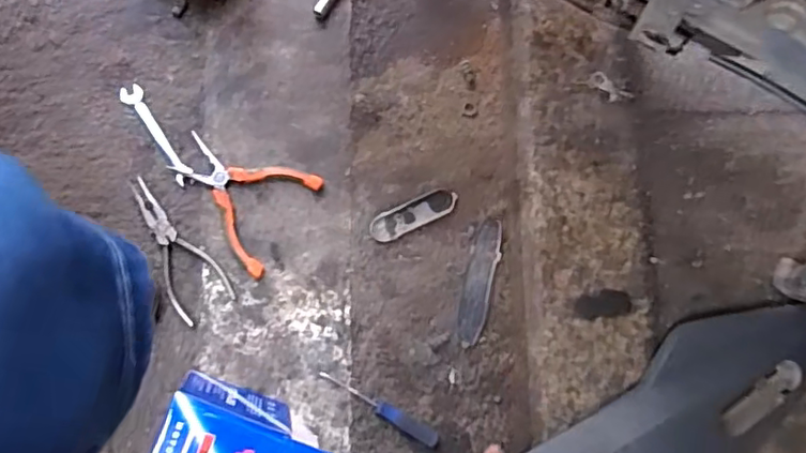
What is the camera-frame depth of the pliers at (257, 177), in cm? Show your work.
Edge pixels: (191, 135), (324, 183)
Real span across the line of sight ~ 14.4 cm
Apparent span = sqrt((324 - 191)**2 + (183 - 135)**2) = 141 px
Focal length ~ 630 px
Distance from the camera = focal length * real span / apparent span = 630 * 14.4 / 141 = 64.3 cm
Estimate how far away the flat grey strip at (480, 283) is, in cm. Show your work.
Edge pixels: (493, 218), (463, 348)
Real span across the line of sight ~ 13.7 cm
Apparent span = sqrt((493 - 463)**2 + (348 - 218)**2) = 133 px
Distance from the camera = focal length * real span / apparent span = 630 * 13.7 / 133 = 64.9 cm
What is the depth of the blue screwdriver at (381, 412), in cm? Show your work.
Edge pixels: (318, 374), (439, 444)
Real span across the line of sight ~ 13.7 cm
Apparent span = sqrt((439 - 318)**2 + (444 - 374)**2) = 140 px
Distance from the camera = focal length * real span / apparent span = 630 * 13.7 / 140 = 61.6 cm
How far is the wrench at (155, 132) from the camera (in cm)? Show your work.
Edge pixels: (126, 87), (190, 179)
Real span across the line of sight ~ 11.7 cm
Apparent span = sqrt((190 - 126)**2 + (179 - 87)**2) = 112 px
Distance from the camera = focal length * real span / apparent span = 630 * 11.7 / 112 = 65.8 cm
